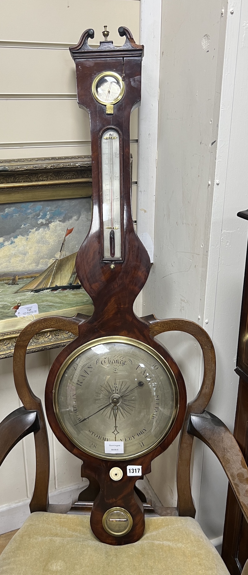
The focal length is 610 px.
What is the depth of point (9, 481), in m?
1.653
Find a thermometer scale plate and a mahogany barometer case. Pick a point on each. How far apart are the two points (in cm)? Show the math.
Thermometer scale plate: at (111, 195), depth ≈ 123.3 cm
Mahogany barometer case: at (113, 344), depth ≈ 125.7 cm
Offset in the image plane ≈ 30.5 cm
Depth offset = 125.7 - 123.3 = 2.4 cm
Distance = √(offset in the image plane² + depth offset²) = √(30.5² + 2.4²) = 30.6 cm
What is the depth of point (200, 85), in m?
1.253
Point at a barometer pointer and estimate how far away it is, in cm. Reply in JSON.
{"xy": [108, 404], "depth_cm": 127.0}
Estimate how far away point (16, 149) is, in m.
1.374
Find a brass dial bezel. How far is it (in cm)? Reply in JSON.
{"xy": [115, 341], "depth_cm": 125.7}
